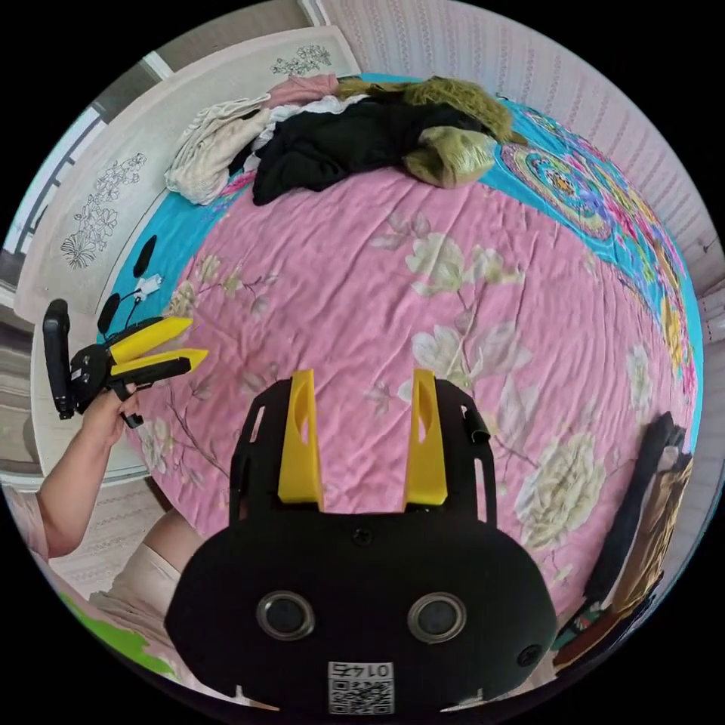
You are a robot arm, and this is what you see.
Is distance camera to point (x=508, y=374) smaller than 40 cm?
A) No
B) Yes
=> B
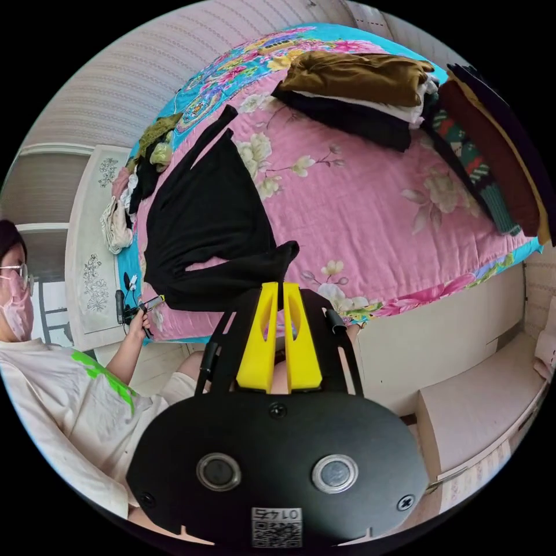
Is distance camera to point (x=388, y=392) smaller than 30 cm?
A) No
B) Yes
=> A
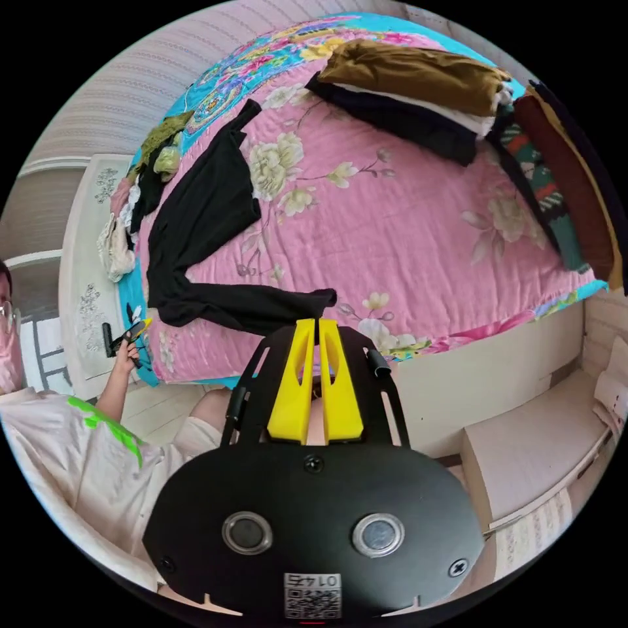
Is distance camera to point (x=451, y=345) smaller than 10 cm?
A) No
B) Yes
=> A
